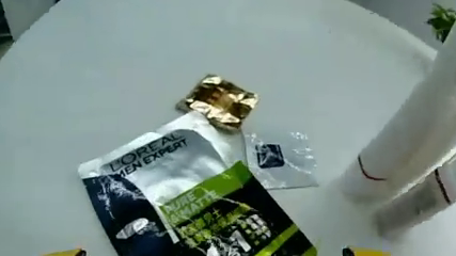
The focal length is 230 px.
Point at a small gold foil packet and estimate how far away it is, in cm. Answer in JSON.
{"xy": [224, 104], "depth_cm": 21.7}
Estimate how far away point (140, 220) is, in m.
0.147
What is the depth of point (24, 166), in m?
0.160
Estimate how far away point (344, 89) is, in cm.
26.4
